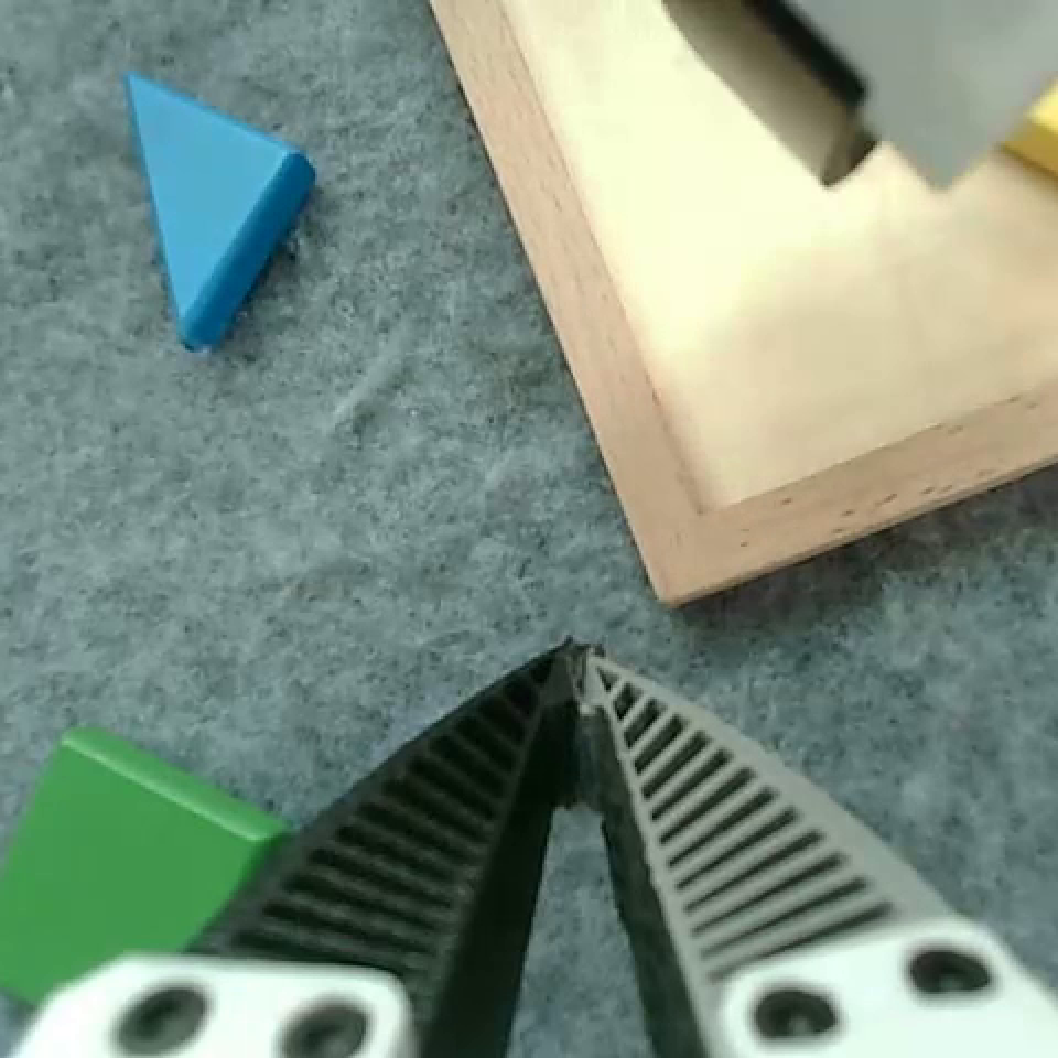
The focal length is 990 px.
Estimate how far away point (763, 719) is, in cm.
13.4
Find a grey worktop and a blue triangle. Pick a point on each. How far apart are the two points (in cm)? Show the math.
Grey worktop: at (1032, 730), depth ≈ 12.9 cm
Blue triangle: at (212, 186), depth ≈ 15.0 cm
Difference across the image ≈ 13.8 cm
Depth difference = 15.0 - 12.9 = 2.1 cm
Straight-line distance = √(difference across the image² + depth difference²) = √(13.8² + 2.1²) = 14.0 cm
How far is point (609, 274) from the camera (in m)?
0.143
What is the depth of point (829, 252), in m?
0.141
